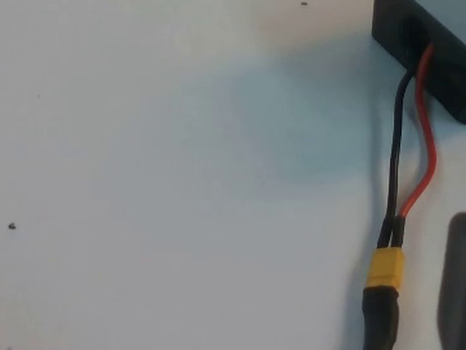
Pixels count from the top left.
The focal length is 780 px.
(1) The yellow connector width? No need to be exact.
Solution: roughly 10 millimeters
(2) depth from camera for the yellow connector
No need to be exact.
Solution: roughly 243 millimeters
